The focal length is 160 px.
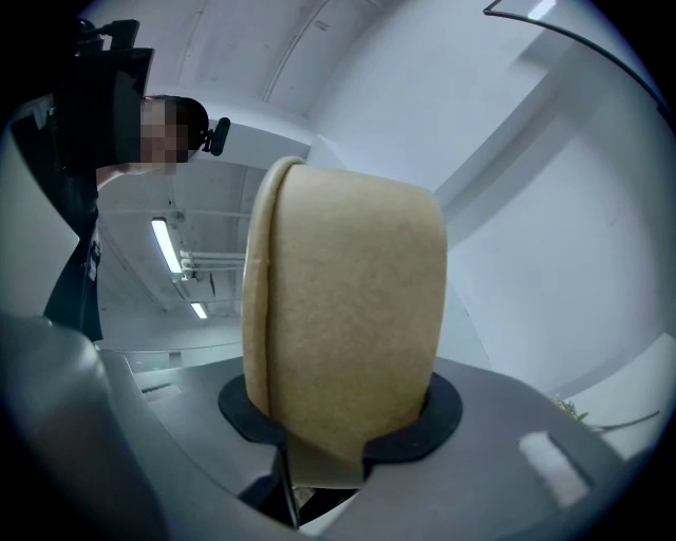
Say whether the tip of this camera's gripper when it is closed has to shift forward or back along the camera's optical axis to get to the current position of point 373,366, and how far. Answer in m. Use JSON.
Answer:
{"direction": "back", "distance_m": 0.047}

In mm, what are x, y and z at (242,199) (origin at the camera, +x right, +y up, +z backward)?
(-1290, 899, -1832)

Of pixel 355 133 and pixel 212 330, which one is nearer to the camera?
pixel 355 133

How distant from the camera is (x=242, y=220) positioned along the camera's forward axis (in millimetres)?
2096

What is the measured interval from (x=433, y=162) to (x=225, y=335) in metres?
6.084

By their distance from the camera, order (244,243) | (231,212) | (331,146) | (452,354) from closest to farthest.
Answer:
(452,354), (331,146), (231,212), (244,243)

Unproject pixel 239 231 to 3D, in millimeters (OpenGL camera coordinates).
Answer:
(-1587, 552, -2250)

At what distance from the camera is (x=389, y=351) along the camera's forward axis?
0.060 m

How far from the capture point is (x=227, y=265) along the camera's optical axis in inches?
95.36

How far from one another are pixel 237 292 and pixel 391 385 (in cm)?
452.9

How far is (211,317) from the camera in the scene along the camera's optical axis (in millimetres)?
4212

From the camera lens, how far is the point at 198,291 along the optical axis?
2.683 metres

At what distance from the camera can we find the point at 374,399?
6.1 centimetres

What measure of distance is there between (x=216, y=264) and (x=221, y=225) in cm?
70.0

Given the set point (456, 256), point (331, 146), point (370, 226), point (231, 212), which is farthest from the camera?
point (231, 212)

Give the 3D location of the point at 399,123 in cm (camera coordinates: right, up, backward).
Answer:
(25.8, 61.3, -51.6)

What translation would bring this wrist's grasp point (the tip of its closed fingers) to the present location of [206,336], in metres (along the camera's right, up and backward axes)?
(-4.089, -2.103, -3.717)

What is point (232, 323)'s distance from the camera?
456.8 centimetres

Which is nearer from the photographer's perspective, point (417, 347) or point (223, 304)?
point (417, 347)

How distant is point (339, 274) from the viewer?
0.056m

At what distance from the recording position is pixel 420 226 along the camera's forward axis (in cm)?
6.0

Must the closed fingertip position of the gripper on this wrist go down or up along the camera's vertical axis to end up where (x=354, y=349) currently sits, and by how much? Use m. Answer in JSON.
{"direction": "up", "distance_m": 0.021}

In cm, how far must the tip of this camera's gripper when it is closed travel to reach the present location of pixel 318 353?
5.5

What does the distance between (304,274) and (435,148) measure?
2.116 feet

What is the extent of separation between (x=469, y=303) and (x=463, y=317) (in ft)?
0.459

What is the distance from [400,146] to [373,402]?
755 millimetres

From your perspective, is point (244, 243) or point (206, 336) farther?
point (206, 336)
